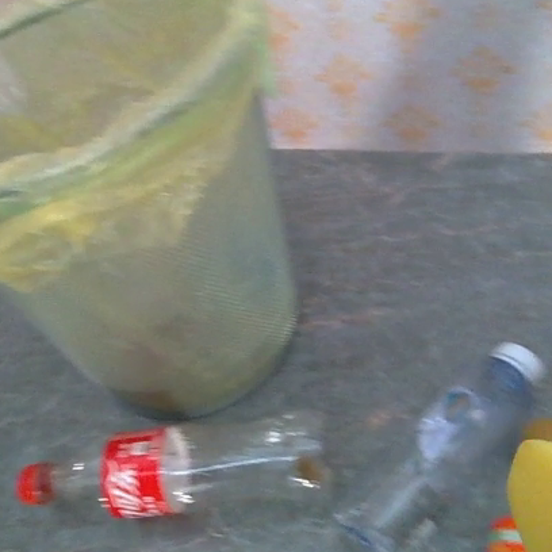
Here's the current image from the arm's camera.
If the red-labelled bottle near 167,467 is going to bump into the white cap near 520,360 by moving sideways, it has to move which way in the picture, right or left? Right.
Suppose this picture is shown in an ordinary, unmirrored preview. Does the red-labelled bottle near 167,467 appear on the right or left side of the white cap near 520,360? Left.
If the robot must leave behind whichever item appears nearer the bottom of the photo, which of the red-labelled bottle near 167,467 or the white cap near 520,360 does it take? The white cap.
